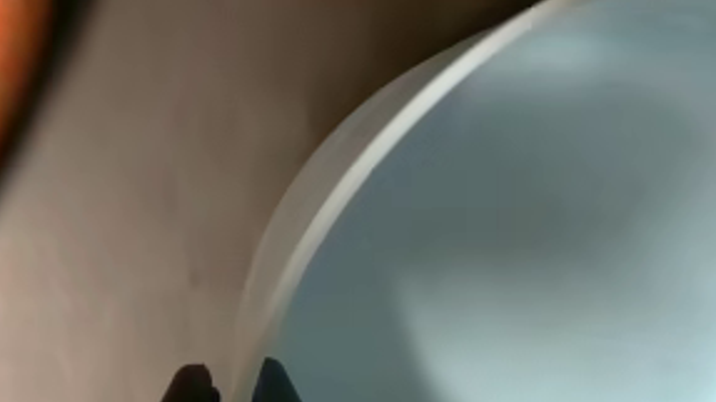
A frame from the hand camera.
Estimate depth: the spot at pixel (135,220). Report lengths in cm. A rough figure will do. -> around 15 cm
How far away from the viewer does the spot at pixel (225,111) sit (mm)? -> around 145 mm
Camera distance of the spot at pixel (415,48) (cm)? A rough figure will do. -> around 15 cm
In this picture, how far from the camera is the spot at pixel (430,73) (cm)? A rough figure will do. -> around 14 cm
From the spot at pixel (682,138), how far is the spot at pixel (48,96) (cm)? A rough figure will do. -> around 11 cm
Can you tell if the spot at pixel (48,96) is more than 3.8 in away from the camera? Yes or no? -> yes
